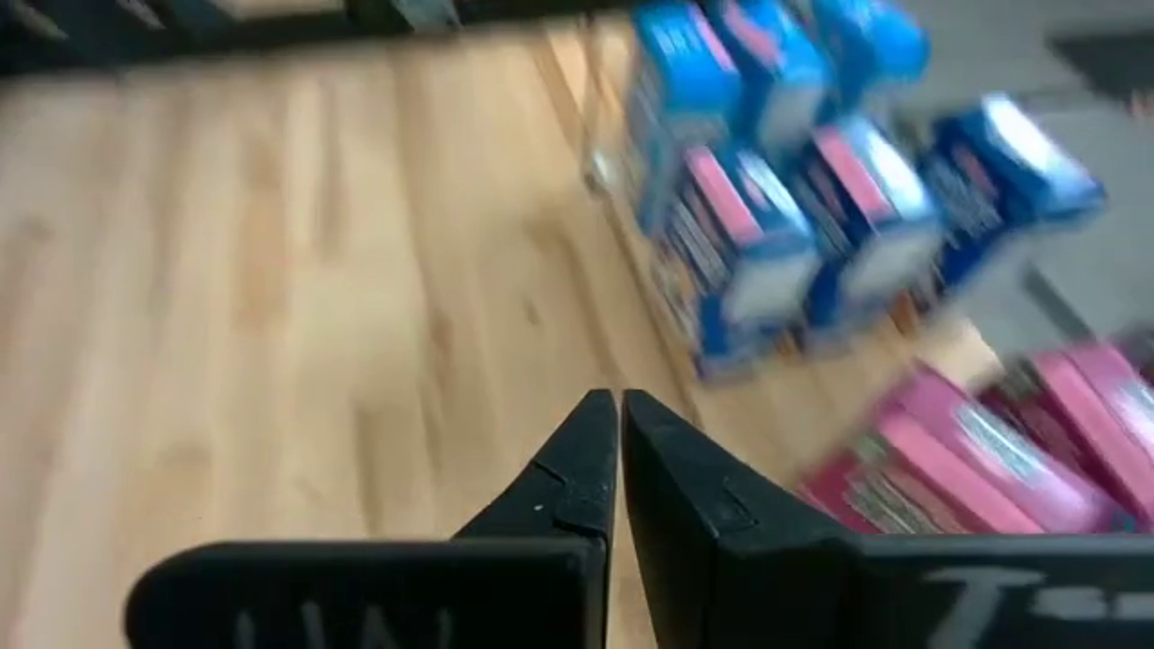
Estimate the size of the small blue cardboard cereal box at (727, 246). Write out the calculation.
Actual size ≈ 10.4 cm
Edges: (685, 162), (775, 341)
Apparent size = √((775 - 685)² + (341 - 162)²) = 200 px
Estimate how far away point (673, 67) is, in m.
0.317
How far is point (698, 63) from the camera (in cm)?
31.9
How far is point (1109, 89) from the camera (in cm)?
204.6
